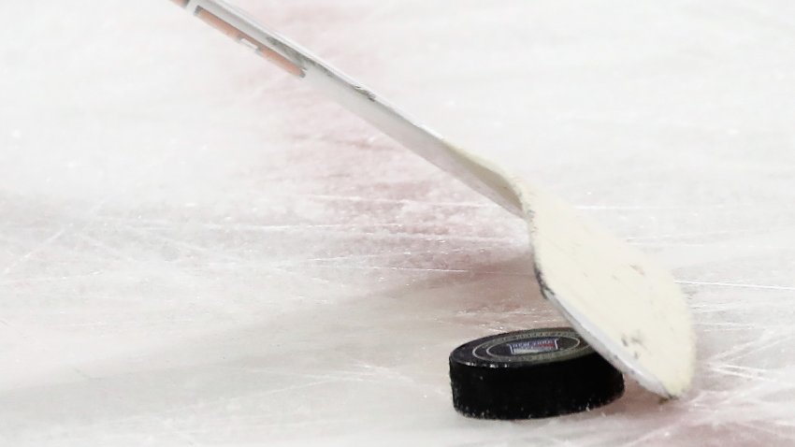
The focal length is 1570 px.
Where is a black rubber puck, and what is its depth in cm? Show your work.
Position in the image: (530, 376)
Endpoints: (450, 376), (620, 374)
Size in the image = √((620 - 450)² + (376 - 374)²) = 170 px
Real size ≈ 7.6 cm
Depth = focal length · real size / size in the image = 1570 · 7.6 / 170 = 70.2 cm
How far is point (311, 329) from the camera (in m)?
0.860
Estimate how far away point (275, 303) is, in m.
0.908
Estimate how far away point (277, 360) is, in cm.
81.0
